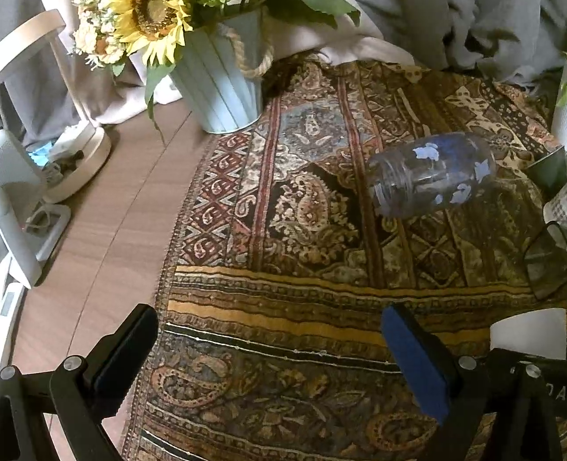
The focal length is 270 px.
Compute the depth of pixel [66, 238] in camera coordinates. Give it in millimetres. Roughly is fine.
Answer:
~298 mm.
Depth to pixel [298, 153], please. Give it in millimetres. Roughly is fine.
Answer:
~312 mm.
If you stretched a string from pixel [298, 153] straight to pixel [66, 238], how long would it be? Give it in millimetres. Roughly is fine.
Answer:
~346 mm.
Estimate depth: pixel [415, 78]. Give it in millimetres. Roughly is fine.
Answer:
~364 mm.
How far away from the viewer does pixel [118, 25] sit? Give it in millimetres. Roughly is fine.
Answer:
~157 mm.
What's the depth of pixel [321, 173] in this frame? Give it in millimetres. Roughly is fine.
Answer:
~289 mm.
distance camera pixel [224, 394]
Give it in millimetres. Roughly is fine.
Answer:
~173 mm.
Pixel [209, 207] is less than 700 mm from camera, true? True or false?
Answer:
True.
